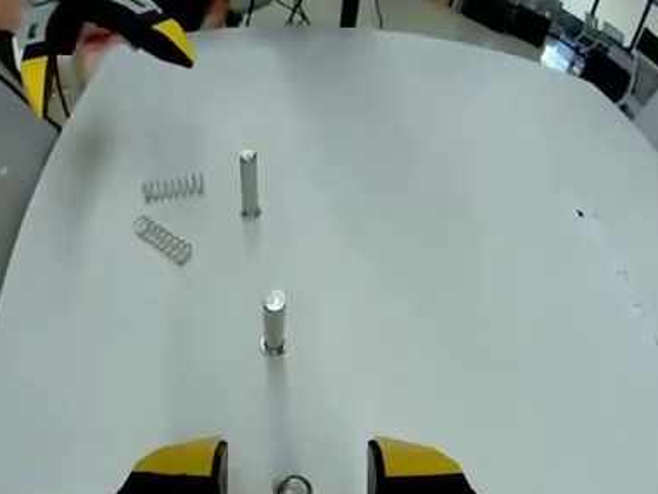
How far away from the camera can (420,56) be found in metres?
0.57

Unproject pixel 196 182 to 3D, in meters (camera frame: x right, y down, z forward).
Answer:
(-0.112, -0.057, 0.296)

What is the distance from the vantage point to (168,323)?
0.22m

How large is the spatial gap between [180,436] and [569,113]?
798mm

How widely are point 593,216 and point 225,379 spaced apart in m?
0.45

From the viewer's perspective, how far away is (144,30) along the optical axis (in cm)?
21.3

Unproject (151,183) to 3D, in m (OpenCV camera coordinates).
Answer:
(-0.153, -0.059, 0.291)

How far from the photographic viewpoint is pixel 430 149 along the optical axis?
1.247 ft

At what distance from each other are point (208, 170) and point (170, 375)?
189 millimetres

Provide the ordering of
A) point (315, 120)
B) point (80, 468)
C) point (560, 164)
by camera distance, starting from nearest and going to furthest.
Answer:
point (80, 468) < point (315, 120) < point (560, 164)

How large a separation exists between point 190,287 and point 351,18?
27.94 inches

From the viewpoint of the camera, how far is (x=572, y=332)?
0.856 feet

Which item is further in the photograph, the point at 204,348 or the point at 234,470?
the point at 204,348

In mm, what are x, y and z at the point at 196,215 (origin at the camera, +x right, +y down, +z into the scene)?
(-105, -27, 278)

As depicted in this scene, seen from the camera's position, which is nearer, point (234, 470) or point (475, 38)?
point (234, 470)

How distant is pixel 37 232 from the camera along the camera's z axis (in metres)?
0.25

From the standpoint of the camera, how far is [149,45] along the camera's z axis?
0.732 ft

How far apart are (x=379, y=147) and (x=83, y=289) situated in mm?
300

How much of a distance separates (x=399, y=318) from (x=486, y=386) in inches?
3.08

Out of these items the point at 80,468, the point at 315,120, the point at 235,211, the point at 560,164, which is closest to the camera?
the point at 80,468

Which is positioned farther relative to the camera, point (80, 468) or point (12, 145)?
point (12, 145)

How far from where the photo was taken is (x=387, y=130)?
0.39 metres

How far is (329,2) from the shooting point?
2.81 metres
